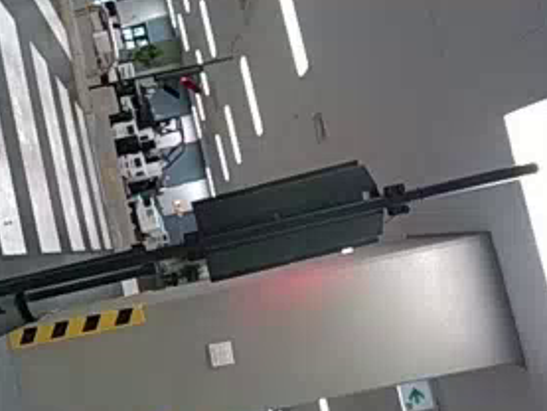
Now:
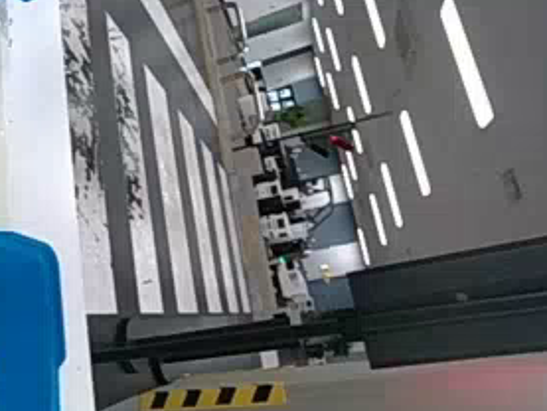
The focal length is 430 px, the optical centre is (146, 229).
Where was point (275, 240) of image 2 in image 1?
[133, 178]
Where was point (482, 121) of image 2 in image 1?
[301, 70]
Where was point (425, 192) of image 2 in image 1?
[259, 133]
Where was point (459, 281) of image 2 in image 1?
[274, 203]
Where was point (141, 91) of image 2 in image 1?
out of view
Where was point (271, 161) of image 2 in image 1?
[127, 100]
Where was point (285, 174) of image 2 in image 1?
[140, 114]
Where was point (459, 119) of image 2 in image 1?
[285, 66]
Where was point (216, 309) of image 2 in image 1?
[78, 246]
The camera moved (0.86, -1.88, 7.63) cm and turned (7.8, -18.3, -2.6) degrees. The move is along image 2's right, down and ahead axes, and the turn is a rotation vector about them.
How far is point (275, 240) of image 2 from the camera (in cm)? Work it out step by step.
Same point in image 1: (133, 178)
Lens distortion: small
Without the rotation = (133, 178) rotated by (-7.8, 18.3, 2.6) degrees = (275, 239)
Shift in y = 239 − 240 = -1 px, too small to triangulate
Depth by eye ≈ 974.5 cm
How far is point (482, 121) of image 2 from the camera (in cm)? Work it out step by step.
Same point in image 1: (301, 70)
Lens distortion: small
Without the rotation = (301, 70) rotated by (-7.8, 18.3, 2.6) degrees = (479, 122)
Shift in x = 479 − 482 = -3 px, too small to triangulate
Depth by eye ≈ 384.5 cm
